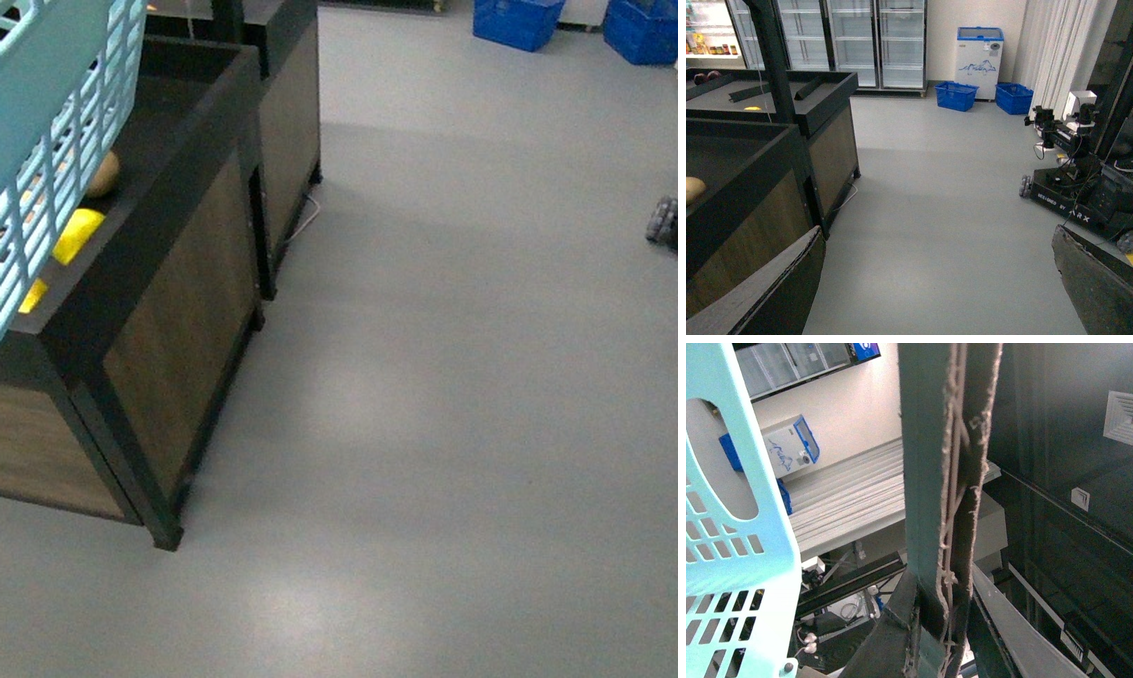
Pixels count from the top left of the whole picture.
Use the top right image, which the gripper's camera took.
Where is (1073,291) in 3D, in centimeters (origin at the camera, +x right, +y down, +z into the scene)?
(5.2, 3.9, 8.8)

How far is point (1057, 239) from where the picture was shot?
0.318 ft

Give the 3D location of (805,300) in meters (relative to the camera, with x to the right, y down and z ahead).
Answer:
(-0.033, 0.040, 0.086)

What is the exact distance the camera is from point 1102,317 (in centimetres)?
7.7

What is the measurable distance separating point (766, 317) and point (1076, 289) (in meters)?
0.09

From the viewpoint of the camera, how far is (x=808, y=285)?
0.09 m

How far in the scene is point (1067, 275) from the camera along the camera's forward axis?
0.297ft

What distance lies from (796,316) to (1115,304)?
8.8 centimetres

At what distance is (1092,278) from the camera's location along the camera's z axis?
0.08 metres

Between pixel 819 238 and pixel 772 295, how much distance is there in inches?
1.04

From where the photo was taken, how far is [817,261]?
0.304ft

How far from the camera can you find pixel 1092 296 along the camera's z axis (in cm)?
8.0

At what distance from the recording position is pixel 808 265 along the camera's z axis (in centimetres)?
8.6

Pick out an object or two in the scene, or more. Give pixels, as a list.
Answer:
- blue lid [980, 38]
